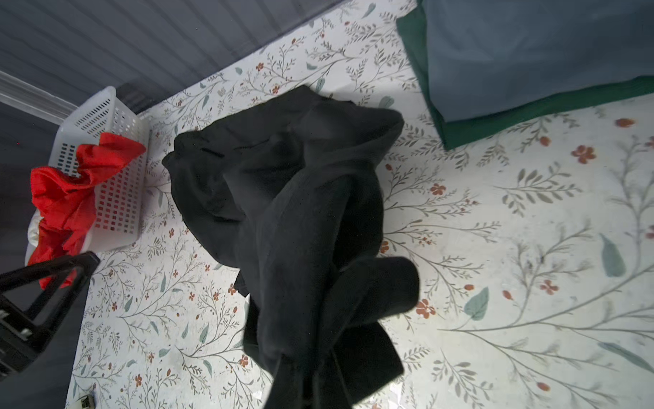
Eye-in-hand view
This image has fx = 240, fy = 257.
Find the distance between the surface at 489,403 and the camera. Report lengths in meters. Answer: 0.239 meters
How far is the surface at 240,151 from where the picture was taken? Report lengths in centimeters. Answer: 41.2 centimeters
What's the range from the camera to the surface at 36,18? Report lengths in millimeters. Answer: 396 millimeters
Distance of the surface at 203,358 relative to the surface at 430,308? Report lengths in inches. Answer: 13.5 inches
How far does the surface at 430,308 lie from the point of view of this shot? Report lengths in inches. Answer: 10.7 inches
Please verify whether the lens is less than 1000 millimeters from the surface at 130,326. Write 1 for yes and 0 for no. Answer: 1
